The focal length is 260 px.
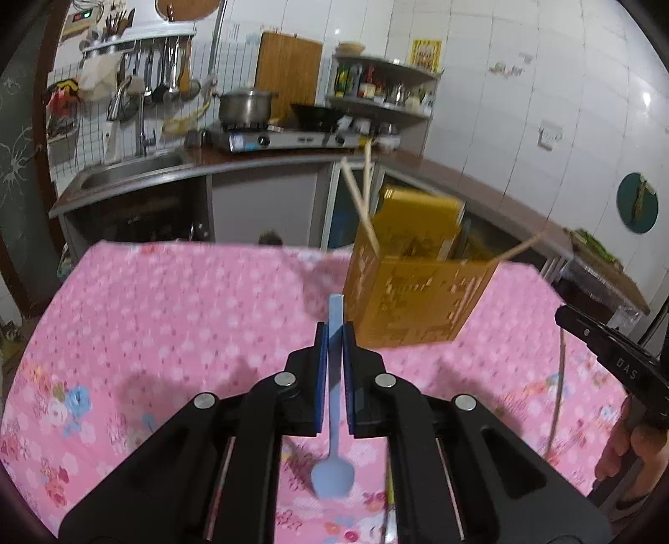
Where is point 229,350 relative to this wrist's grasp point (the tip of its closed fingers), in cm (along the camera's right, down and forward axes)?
(-11.2, 5.6, 12.2)

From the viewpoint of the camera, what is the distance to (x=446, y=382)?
262 mm

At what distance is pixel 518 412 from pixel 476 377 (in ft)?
0.267

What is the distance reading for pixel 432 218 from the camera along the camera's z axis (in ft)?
0.941

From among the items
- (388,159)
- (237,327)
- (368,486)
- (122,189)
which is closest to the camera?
(368,486)

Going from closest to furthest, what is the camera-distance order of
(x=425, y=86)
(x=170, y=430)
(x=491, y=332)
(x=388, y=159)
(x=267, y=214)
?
(x=170, y=430), (x=491, y=332), (x=267, y=214), (x=388, y=159), (x=425, y=86)

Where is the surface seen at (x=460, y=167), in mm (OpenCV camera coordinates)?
(855, -671, 1503)

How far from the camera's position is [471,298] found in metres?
0.272

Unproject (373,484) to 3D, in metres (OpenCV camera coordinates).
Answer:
(0.034, 0.187, 0.162)

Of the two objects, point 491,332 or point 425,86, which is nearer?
point 491,332

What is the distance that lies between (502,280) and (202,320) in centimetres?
55.7

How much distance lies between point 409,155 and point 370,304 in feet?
5.374

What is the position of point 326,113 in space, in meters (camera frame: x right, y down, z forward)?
(-0.037, -0.786, 1.161)

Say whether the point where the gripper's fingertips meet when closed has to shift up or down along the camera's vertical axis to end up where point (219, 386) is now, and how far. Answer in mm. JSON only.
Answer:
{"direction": "down", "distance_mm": 82}

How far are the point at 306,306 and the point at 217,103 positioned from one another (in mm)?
1333

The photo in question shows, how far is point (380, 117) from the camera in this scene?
5.518ft

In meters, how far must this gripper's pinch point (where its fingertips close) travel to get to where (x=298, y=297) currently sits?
0.216

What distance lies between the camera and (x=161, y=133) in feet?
3.099

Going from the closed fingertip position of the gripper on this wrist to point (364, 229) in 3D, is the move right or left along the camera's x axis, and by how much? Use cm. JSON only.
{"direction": "right", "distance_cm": 3.1}

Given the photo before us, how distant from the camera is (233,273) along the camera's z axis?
355 millimetres

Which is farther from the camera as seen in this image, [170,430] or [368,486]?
[368,486]

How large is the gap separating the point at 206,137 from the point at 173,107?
268 mm

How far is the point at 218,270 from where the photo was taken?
1.163ft

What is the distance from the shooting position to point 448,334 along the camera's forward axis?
30.5cm

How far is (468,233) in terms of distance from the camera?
0.969ft

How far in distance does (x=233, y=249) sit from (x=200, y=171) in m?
0.553
